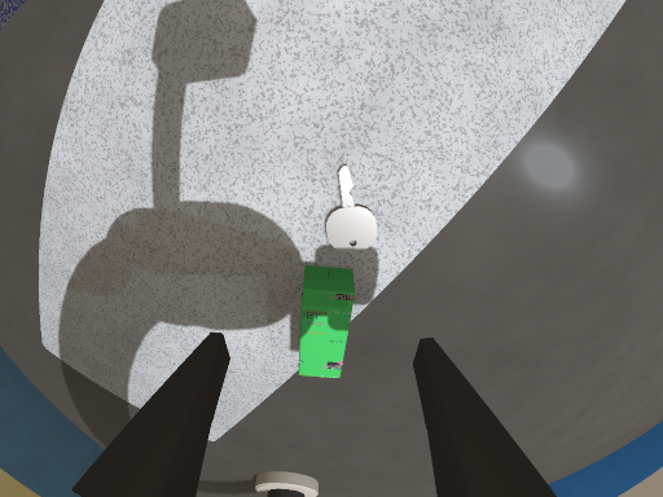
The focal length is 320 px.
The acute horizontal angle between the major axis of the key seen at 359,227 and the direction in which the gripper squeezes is 82 degrees.
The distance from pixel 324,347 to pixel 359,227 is 7 centimeters.
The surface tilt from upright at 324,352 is 90 degrees.
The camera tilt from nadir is 30 degrees.
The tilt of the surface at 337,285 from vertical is 1 degree.
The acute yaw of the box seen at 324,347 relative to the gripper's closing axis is 86 degrees.
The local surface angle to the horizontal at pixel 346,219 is 0 degrees.
